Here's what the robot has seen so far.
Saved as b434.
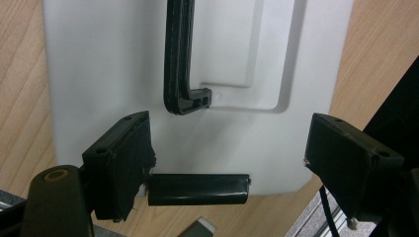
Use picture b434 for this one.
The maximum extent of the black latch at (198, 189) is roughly 0.068 meters.
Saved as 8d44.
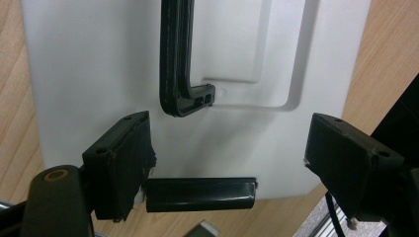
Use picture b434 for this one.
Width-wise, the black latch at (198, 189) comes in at 0.021 meters.
